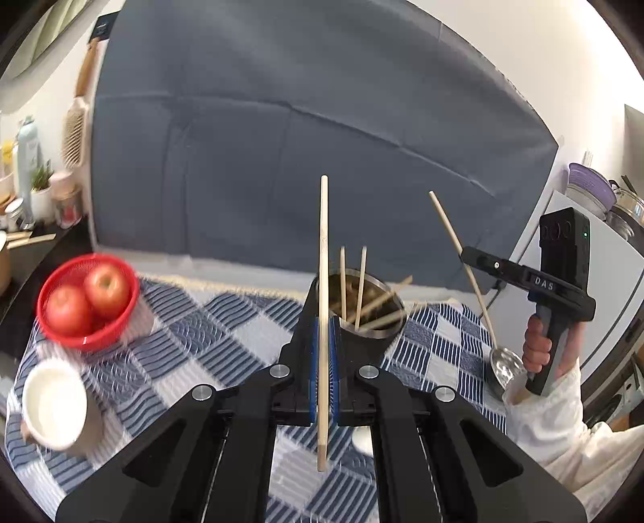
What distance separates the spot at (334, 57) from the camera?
0.296 m.

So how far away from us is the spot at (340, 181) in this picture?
0.425 m.

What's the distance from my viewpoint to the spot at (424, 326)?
0.508 m.

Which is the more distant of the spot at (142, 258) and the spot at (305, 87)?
The spot at (142, 258).

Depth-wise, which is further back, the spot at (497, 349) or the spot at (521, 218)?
The spot at (521, 218).

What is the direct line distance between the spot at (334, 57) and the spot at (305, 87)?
0.073 m.

